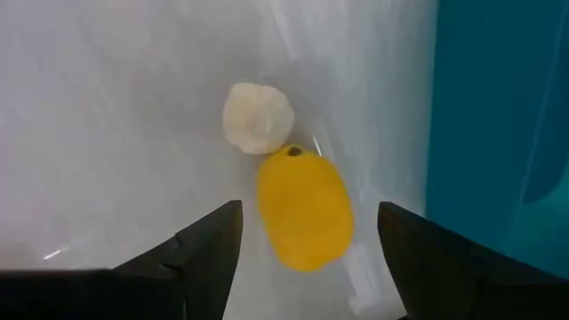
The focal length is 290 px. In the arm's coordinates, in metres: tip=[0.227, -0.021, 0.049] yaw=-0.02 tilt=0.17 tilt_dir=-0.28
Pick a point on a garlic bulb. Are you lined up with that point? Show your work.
Garlic bulb: at (256, 117)
Spot straight below the gripper: (306, 195)
Error right in the picture: about -0.019 m
Error up in the picture: about 0.029 m
Picture right, in the arm's axes = (cos(yaw), sin(yaw)) = (cos(-0.02), sin(-0.02)) = (1.000, -0.020)
Picture up, in the arm's axes = (-sin(yaw), cos(yaw)) = (0.020, 1.000)
Move = error right * picture right + error up * picture up = -0.019 * (1.000, -0.020) + 0.029 * (0.020, 1.000) = (-0.018, 0.029) m
Goal = tip + move = (0.227, -0.021) + (-0.018, 0.029) = (0.209, 0.008) m
Distance to move = sqrt((-0.018)^2 + 0.029^2) = 0.034 m
Lined up (within 0.02 m)? 0.034 >= 0.02, so no
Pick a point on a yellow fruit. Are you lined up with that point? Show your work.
Yellow fruit: at (304, 209)
Spot straight below the gripper: (306, 195)
Error right in the picture: about -0.001 m
Error up in the picture: about -0.006 m
Picture right, in the arm's axes = (cos(yaw), sin(yaw)) = (cos(-0.02), sin(-0.02)) = (1.000, -0.020)
Picture up, in the arm's axes = (-sin(yaw), cos(yaw)) = (0.020, 1.000)
Move = error right * picture right + error up * picture up = -0.001 * (1.000, -0.020) + (-0.006) * (0.020, 1.000) = (-0.001, -0.006) m
Goal = tip + move = (0.227, -0.021) + (-0.001, -0.006) = (0.226, -0.027) m
Distance to move = sqrt((-0.001)^2 + (-0.006)^2) = 0.006 m
Lined up (within 0.02 m)? 0.006 < 0.02, so yes
